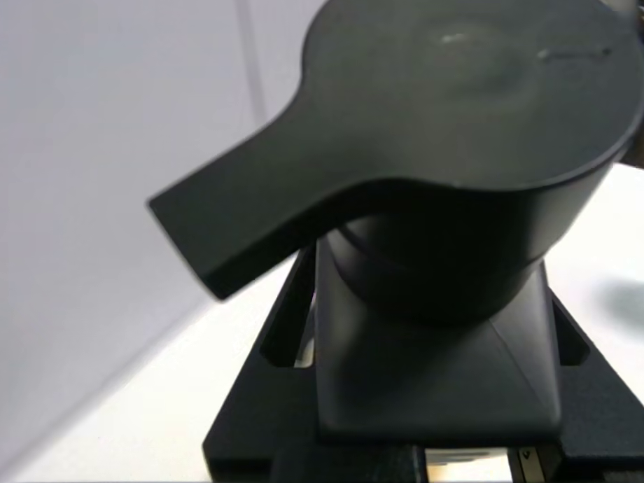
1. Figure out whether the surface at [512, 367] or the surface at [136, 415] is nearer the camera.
The nearer one is the surface at [512, 367].
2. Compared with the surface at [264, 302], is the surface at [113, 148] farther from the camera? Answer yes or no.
No
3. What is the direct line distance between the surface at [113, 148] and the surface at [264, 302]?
They're about 220 mm apart.
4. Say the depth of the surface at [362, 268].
I'd say 70 mm.
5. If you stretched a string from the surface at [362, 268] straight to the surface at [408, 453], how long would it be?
It comes to 31 mm.
